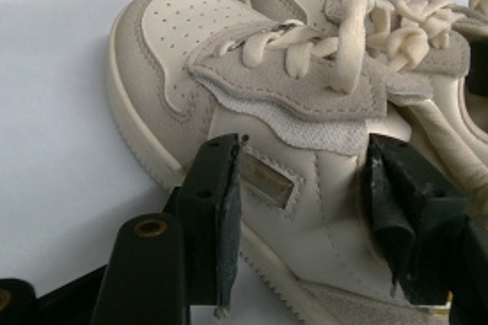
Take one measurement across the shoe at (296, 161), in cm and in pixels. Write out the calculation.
Real size ≈ 5.4 cm
Edge pixels: (243, 217), (388, 68)
Size in the image = √((388 - 243)² + (217 - 68)²) = 208 px
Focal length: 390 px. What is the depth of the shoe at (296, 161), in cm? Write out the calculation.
Depth = focal length × real size / size in the image = 390 × 5.4 / 208 = 10.1 cm
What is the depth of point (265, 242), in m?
0.104
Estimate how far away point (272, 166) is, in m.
0.094
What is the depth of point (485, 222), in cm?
7.2
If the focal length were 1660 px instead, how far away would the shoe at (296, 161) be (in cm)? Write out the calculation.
Depth = focal length × real size / size in the image = 1660 × 5.4 / 208 = 43.1 cm
